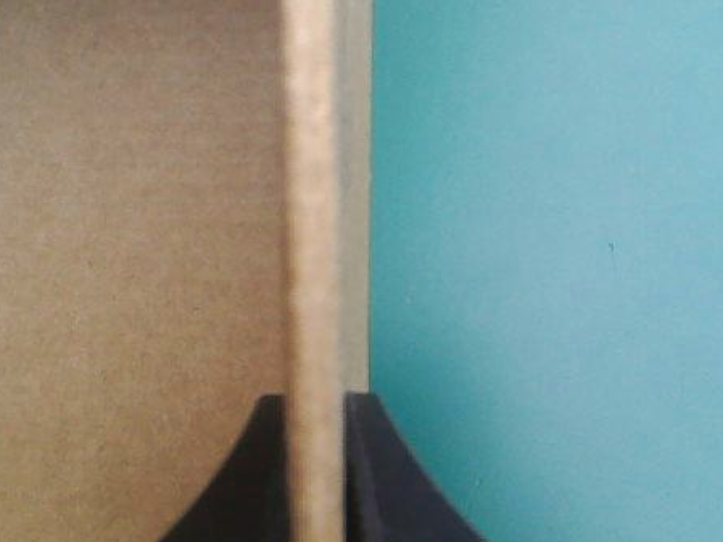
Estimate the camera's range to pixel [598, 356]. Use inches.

around 14.5 inches

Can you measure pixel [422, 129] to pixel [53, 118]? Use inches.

around 10.9 inches

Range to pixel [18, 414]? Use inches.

around 6.6 inches

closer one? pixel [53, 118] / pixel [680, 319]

pixel [53, 118]

